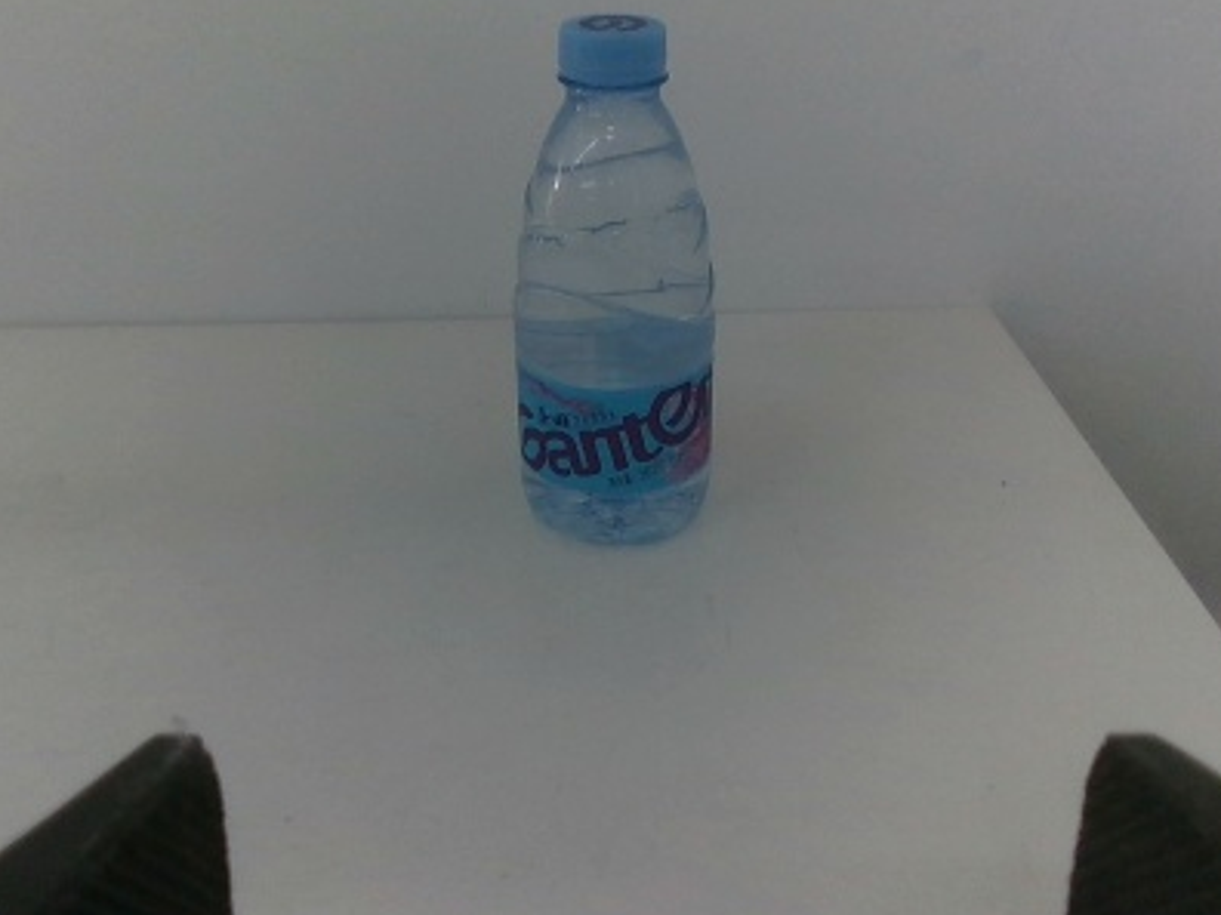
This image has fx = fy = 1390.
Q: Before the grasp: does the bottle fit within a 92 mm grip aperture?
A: yes
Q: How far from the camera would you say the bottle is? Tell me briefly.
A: Roughly 417 mm.
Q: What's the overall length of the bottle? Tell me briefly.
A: Probably 164 mm.
